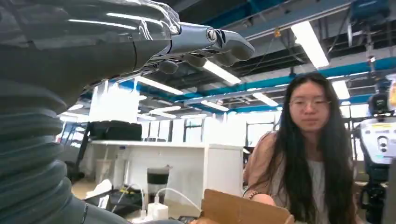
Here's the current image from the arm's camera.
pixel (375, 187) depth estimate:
5.4 feet
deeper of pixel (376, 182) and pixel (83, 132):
pixel (376, 182)
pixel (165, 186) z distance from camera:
2.7 feet
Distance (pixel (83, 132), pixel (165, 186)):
2.2 feet
